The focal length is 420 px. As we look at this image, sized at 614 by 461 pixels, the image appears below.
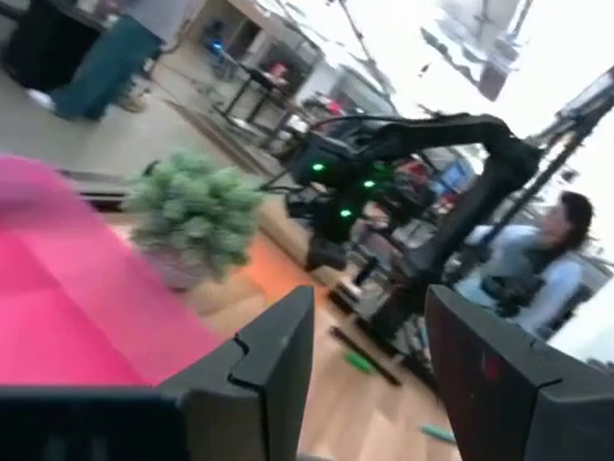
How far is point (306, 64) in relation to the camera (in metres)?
5.070

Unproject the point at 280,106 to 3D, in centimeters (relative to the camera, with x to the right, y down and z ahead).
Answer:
(-31.6, -154.5, 524.8)

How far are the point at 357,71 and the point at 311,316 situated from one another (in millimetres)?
5290

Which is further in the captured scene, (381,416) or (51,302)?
(381,416)

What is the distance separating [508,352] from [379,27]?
536.8cm

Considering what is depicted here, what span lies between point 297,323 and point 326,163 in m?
0.509

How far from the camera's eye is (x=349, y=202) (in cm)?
61.8

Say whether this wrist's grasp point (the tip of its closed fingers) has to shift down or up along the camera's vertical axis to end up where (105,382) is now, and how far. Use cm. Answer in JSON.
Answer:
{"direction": "down", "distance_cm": 9.5}

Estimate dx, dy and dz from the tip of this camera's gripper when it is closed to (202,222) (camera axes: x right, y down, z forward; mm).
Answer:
(-121, -28, 314)

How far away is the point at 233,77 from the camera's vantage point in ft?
17.248

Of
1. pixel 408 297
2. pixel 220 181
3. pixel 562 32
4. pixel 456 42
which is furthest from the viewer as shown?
pixel 456 42

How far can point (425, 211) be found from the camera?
1965 millimetres

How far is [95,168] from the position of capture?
2.708 m

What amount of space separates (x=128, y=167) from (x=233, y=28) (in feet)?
9.468

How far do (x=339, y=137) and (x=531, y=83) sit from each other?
447.6cm

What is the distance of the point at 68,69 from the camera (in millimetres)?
3070

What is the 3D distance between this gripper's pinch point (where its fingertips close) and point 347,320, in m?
0.648

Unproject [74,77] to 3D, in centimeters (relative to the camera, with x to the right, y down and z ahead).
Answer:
(-162.2, -107.3, 303.3)

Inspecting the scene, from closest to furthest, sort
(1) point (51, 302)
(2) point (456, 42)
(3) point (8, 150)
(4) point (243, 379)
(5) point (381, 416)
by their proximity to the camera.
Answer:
(4) point (243, 379)
(1) point (51, 302)
(5) point (381, 416)
(3) point (8, 150)
(2) point (456, 42)

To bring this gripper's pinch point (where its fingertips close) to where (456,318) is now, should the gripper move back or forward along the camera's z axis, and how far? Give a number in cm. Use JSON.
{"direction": "back", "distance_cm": 2.4}

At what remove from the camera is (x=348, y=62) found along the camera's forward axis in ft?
16.305

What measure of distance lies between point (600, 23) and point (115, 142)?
408.5 cm

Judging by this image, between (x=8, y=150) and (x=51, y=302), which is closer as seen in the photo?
(x=51, y=302)

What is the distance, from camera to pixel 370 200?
62.3 centimetres

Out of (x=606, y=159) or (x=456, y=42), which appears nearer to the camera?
(x=606, y=159)

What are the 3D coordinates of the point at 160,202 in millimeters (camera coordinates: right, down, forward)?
(-142, -27, 417)

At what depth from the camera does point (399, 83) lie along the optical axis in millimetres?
4898
